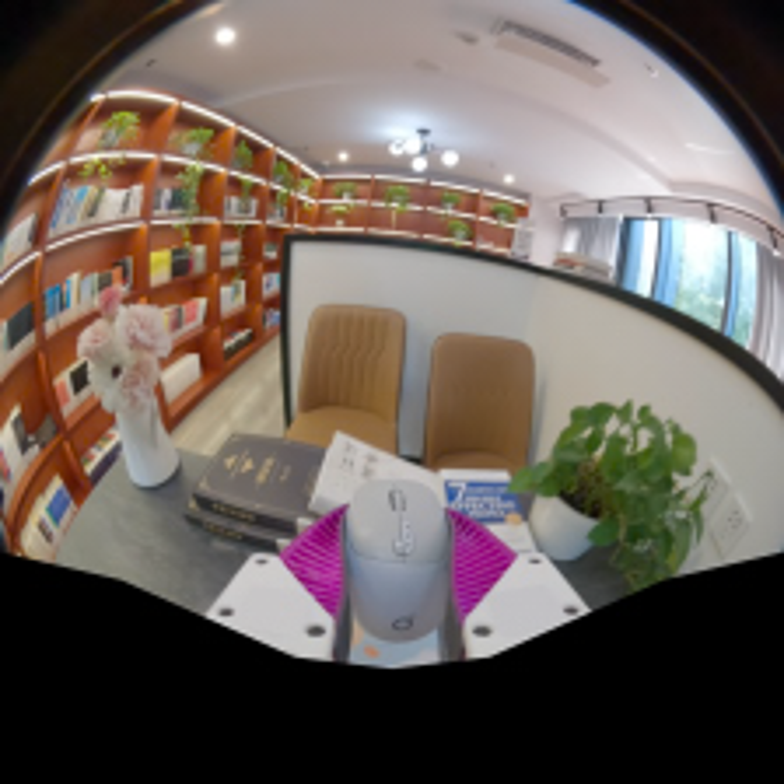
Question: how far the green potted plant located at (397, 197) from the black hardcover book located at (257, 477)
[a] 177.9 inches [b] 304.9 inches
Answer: [a]

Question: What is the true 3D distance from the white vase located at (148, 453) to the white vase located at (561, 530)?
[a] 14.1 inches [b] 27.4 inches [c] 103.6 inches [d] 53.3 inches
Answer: [b]

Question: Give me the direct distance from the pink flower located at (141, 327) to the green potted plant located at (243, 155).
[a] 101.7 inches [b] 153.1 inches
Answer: [a]

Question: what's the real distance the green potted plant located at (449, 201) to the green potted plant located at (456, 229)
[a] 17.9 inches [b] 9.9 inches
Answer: [a]

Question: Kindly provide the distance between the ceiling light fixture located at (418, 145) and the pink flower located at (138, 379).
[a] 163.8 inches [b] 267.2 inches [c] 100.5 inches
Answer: [c]

